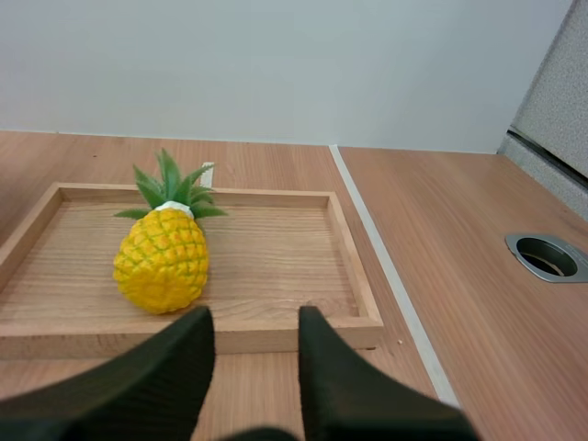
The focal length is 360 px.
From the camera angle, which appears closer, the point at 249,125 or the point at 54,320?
the point at 54,320

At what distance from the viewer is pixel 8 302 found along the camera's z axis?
0.231 meters

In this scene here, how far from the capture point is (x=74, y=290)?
244mm

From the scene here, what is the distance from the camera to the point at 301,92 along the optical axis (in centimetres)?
43.9

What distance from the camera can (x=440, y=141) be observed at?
504 millimetres

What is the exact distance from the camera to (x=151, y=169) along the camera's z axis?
15.44 inches

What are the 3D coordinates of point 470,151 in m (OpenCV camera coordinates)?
(0.257, -0.107, 0.521)

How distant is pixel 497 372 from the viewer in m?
0.238

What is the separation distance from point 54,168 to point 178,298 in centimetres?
26.1

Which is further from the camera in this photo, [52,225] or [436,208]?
[436,208]

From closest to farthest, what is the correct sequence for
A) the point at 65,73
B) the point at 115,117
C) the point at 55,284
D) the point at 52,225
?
the point at 55,284 < the point at 52,225 < the point at 65,73 < the point at 115,117

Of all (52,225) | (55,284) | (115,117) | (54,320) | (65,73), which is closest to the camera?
(54,320)

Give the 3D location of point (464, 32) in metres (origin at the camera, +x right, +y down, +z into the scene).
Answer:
(0.201, -0.228, 0.420)

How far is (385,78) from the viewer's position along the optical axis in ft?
1.446

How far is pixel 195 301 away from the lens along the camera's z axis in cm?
24.8

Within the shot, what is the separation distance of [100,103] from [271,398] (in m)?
0.387

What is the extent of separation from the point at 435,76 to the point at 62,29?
42.7cm

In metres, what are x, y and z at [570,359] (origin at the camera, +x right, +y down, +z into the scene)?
(0.196, 0.097, 0.253)

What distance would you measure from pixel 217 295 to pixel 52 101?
335mm

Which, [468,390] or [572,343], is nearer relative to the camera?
[468,390]

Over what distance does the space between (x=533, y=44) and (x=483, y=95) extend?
0.250 feet

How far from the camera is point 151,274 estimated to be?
0.203m

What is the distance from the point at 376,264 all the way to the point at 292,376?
5.08 inches
